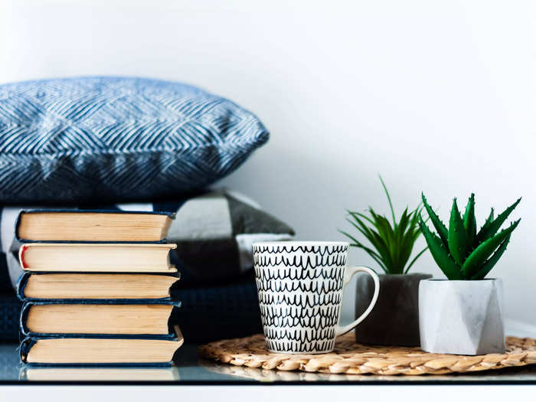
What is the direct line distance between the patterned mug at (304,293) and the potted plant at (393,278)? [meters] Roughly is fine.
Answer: About 0.13m
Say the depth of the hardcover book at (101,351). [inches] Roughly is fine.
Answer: About 32in
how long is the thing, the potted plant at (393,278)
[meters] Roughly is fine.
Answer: About 0.18m
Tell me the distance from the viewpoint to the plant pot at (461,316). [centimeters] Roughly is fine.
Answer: About 82cm
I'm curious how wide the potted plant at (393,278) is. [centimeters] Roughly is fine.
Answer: About 8cm
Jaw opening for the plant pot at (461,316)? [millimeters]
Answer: About 80mm
